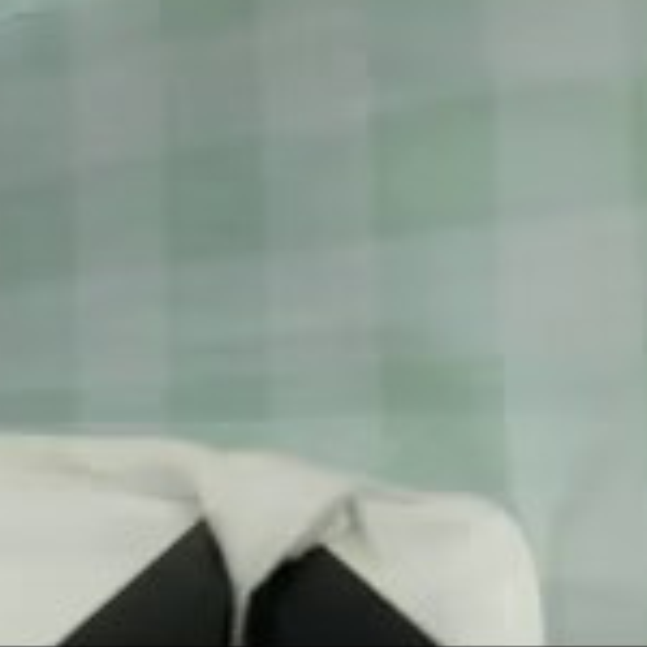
### Guess how far the spot at column 640, row 66 is from the lens. Tell me briefly.
About 0.318 metres.

### Distance of the spot at column 541, row 489 from the lens? Tell me briefly.
Estimated at 0.316 metres.

### Quick one: depth of the spot at column 567, row 243? Tell me briefly.
Looks like 0.322 metres.

### Find the distance between the spot at column 442, row 62 and the spot at column 355, row 15. Tell me briefly.
0.037 metres or so.

### Which one's further back, the spot at column 170, row 601 or the spot at column 528, row 200? Answer in a sentence.
The spot at column 528, row 200 is farther.

### What depth does the camera see the spot at column 442, row 62 at? Tell me briefly.
About 0.339 metres.

### the depth at the spot at column 355, row 15? Tell me briefly.
0.351 metres or so.

### How distant is the spot at column 541, row 489 from the spot at column 567, row 243? Tell me briefly.
Approximately 0.078 metres.

